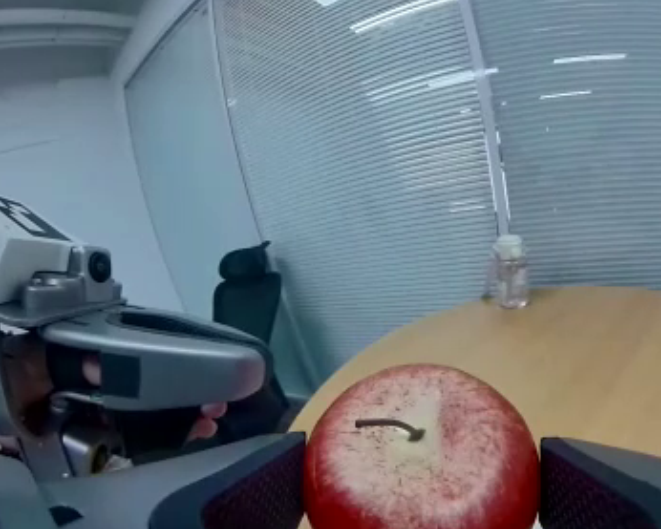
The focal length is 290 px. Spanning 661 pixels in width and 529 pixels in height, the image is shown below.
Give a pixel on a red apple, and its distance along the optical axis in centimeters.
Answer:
(425, 480), 5.3 centimeters

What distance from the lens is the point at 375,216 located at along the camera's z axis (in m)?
0.99

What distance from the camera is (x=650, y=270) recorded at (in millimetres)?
512

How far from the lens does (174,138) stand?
1.50 meters

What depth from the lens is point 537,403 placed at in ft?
1.00

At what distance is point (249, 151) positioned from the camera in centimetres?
122.3

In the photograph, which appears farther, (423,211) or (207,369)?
(423,211)

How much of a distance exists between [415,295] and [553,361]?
631mm

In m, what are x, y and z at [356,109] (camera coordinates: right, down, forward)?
(0.064, -0.514, 0.922)

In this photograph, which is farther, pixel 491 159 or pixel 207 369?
pixel 491 159

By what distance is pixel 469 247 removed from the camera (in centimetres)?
84.5

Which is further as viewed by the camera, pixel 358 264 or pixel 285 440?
pixel 358 264

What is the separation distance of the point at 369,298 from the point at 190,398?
101.0 cm

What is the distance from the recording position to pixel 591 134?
1.799 ft

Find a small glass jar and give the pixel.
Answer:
(514, 272)

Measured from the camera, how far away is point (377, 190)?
96.2 centimetres

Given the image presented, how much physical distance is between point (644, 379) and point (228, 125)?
1554 mm

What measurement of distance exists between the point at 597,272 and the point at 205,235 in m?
1.71

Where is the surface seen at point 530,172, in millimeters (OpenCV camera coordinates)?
(547, -281, 679)
